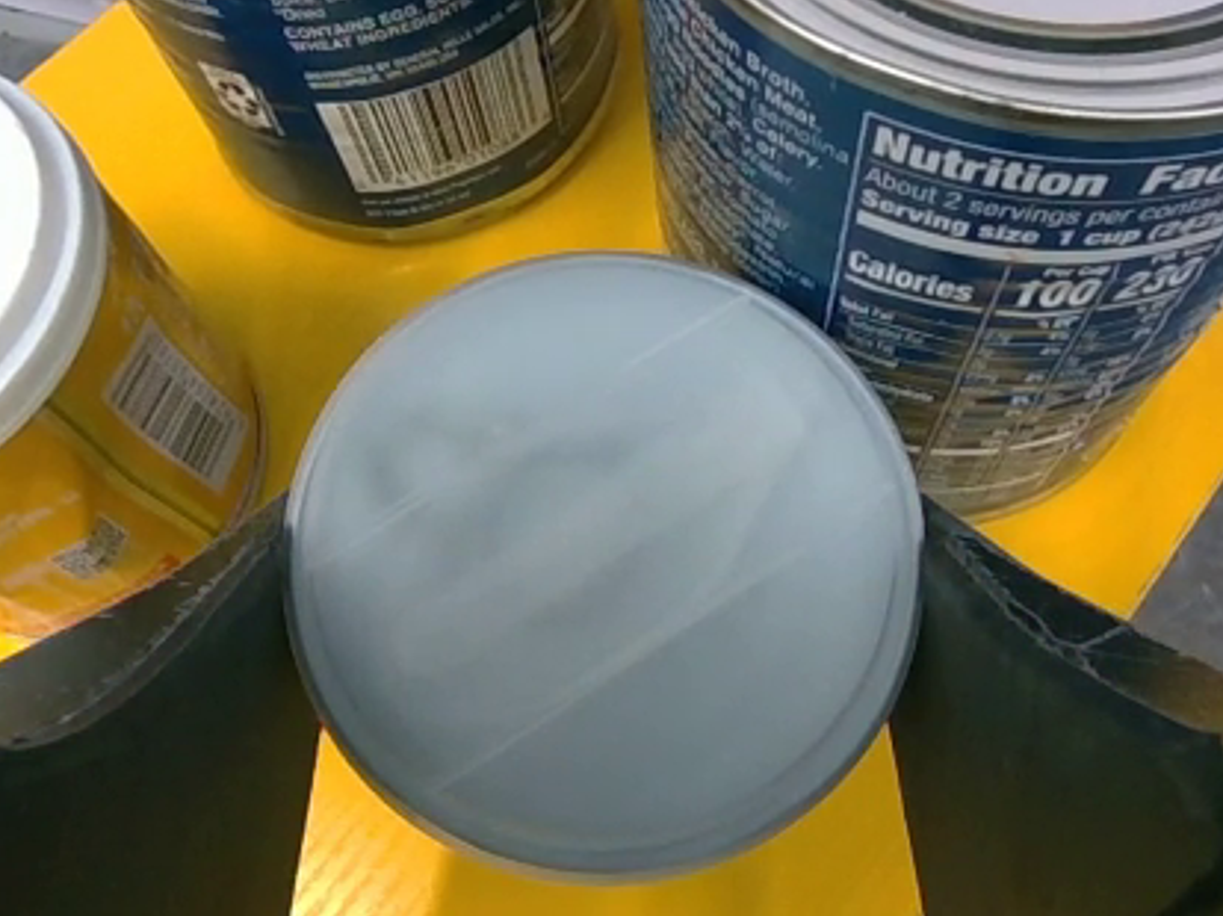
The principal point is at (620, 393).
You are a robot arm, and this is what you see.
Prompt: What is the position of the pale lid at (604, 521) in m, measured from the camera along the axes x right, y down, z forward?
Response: -0.002, 0.013, 0.121

